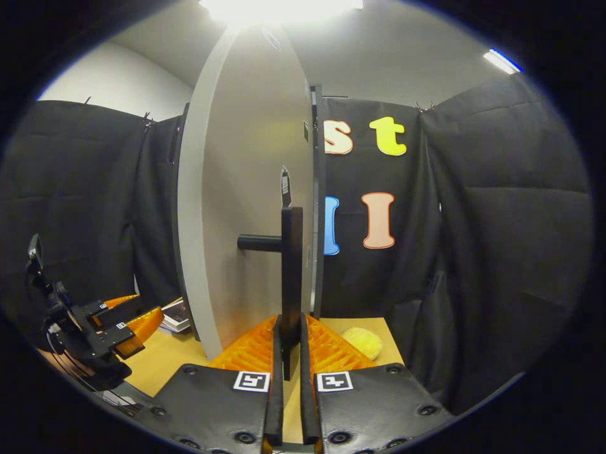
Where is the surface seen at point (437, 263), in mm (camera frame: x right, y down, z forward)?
(668, 200, 830)

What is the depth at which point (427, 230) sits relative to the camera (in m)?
0.859

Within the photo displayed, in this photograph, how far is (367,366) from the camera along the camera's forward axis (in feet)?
0.239

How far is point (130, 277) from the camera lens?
2.455 ft

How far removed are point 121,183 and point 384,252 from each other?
1.502 m

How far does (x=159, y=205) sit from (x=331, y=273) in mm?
956

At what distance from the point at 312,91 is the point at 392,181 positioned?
70.9 centimetres

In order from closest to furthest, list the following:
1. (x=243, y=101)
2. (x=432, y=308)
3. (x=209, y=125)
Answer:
(x=209, y=125) < (x=243, y=101) < (x=432, y=308)

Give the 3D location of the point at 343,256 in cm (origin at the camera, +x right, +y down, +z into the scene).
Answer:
(18.5, 15.2, 90.7)

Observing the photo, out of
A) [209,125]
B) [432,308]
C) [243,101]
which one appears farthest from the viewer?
[432,308]

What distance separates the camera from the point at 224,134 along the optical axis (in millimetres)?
97

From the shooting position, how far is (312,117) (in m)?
0.340

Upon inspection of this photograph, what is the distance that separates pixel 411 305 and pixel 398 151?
0.896m

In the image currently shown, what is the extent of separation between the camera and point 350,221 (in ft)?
2.982

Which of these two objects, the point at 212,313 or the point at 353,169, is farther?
the point at 353,169

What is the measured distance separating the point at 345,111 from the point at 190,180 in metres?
1.144

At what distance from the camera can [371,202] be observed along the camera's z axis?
91.0 cm

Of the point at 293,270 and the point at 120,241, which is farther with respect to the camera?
the point at 120,241

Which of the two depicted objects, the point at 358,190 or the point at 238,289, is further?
the point at 358,190

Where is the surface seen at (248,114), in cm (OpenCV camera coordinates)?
(-3.7, -9.0, 11.8)

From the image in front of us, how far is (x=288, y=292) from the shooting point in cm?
11.2

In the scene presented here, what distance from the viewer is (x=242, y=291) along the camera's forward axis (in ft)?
0.390

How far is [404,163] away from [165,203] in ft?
4.135
